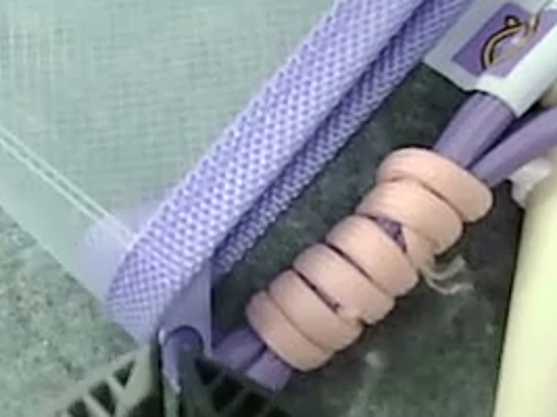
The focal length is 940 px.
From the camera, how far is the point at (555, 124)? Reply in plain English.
It's roughly 15 cm from the lens.
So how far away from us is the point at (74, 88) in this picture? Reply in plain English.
Roughly 17 cm from the viewpoint.
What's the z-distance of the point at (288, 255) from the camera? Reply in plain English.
Looks like 16 cm.
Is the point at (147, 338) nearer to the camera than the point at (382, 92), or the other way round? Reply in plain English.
The point at (147, 338) is nearer.
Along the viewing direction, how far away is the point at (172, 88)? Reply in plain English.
17 cm from the camera.
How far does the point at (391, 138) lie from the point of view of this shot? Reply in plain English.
Maybe 16 cm.
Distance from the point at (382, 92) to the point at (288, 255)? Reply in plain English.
I get 3 cm.
